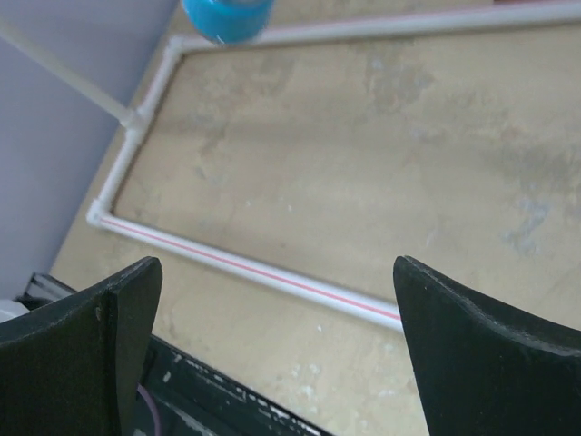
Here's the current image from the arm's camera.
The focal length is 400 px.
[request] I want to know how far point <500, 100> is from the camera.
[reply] About 0.450 meters from the camera.
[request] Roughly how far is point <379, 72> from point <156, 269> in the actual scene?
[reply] They're about 0.485 meters apart.
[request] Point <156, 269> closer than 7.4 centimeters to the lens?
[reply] no
